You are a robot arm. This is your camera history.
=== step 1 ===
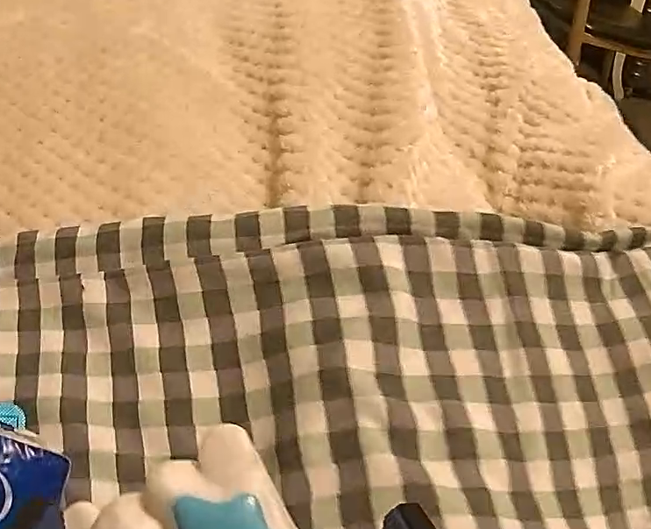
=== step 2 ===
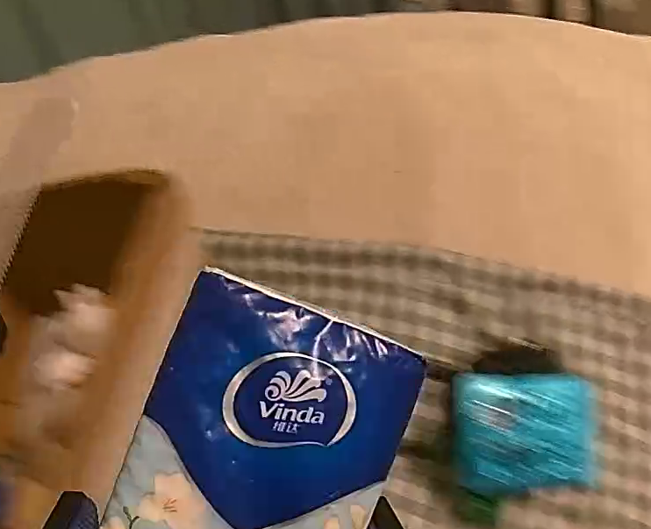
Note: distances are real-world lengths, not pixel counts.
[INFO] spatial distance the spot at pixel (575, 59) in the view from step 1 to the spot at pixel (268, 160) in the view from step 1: 1.384m.
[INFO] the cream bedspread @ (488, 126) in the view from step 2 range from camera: 0.483m.
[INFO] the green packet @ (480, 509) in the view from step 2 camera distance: 0.305m.
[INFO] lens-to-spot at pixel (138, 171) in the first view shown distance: 0.236m.
